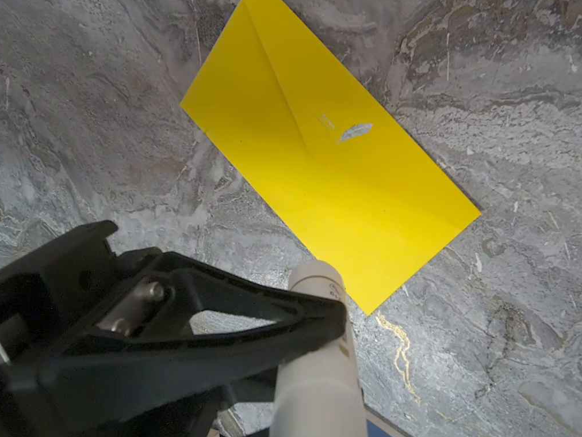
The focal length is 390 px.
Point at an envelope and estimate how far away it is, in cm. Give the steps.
Pixel: (361, 194)
Endpoints: (218, 39), (424, 264)
Size in pixels = √((424 − 218)² + (264 − 39)²) = 305 px
True size ≈ 21.9 cm
Distance = focal length × true size ÷ size in pixels = 390 × 21.9 ÷ 305 = 28.0 cm
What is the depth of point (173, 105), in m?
0.317
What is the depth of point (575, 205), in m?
0.241
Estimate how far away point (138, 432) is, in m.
0.130
